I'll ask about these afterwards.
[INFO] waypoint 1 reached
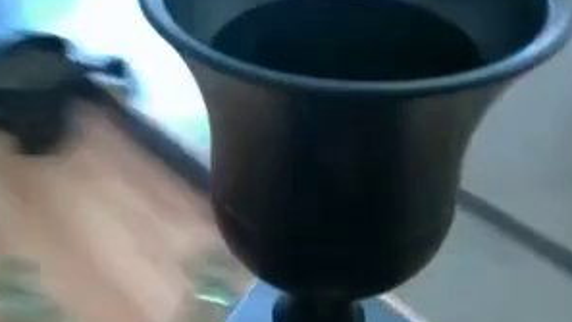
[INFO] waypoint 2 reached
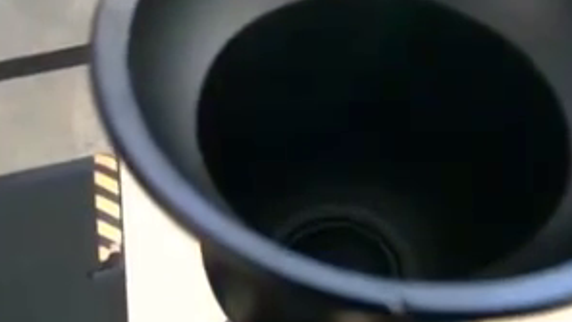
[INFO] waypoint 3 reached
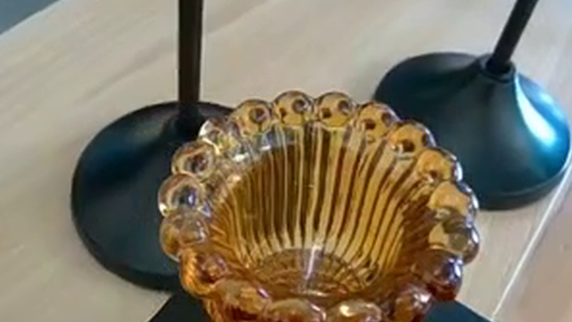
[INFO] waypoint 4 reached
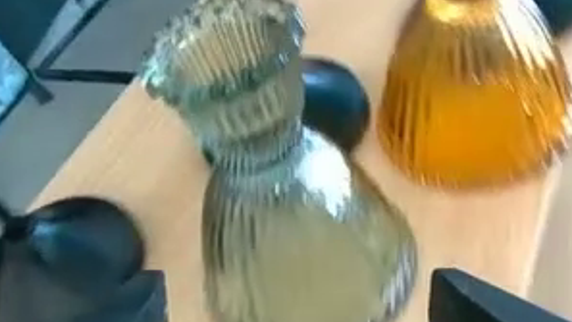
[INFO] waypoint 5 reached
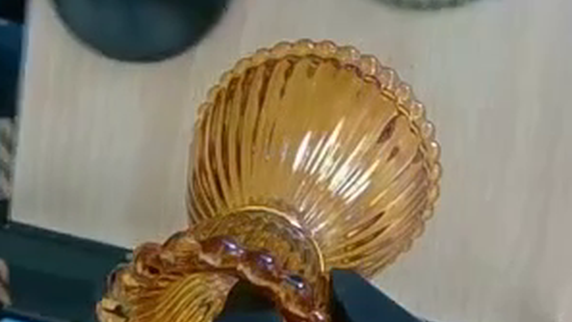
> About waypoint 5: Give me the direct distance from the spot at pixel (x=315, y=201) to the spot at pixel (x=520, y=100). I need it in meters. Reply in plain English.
The distance is about 0.09m.
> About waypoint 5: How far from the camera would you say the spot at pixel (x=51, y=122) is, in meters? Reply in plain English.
Roughly 0.22m from the viewpoint.
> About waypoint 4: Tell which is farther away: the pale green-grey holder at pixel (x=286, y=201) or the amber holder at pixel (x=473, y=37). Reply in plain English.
The amber holder is the more distant one.
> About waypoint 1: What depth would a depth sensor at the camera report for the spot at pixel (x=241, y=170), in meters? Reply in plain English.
That's 0.07m.
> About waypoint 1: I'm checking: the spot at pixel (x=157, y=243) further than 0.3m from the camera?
yes
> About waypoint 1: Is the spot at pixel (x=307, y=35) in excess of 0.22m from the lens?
no
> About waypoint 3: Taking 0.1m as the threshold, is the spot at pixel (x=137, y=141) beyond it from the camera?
yes
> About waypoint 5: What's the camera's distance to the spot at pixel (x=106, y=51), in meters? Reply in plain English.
Maybe 0.21m.
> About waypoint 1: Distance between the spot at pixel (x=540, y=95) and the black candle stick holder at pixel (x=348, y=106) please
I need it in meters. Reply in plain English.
Best guess: 2.71m.
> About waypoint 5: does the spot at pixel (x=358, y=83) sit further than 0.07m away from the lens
yes
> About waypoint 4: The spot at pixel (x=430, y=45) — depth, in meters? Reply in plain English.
Around 0.20m.
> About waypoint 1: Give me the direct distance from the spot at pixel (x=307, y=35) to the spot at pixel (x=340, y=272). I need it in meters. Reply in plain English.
Straight line: 0.03m.
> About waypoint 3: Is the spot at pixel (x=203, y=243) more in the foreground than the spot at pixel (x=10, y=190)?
yes
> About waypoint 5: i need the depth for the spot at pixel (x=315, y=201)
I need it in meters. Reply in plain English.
Somewhere near 0.13m.
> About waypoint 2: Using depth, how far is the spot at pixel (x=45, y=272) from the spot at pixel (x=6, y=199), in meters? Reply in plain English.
Roughly 0.22m in a straight line.
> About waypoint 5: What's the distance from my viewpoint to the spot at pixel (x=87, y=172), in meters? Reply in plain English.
About 0.22m from the camera.
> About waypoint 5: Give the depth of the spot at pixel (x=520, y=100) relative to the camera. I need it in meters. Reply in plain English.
0.19m from the camera.
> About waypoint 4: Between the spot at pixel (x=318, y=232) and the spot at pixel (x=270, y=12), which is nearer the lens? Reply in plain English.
The nearer one is the spot at pixel (x=270, y=12).
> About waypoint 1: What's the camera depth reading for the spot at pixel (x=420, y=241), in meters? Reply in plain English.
Depth: 0.07m.
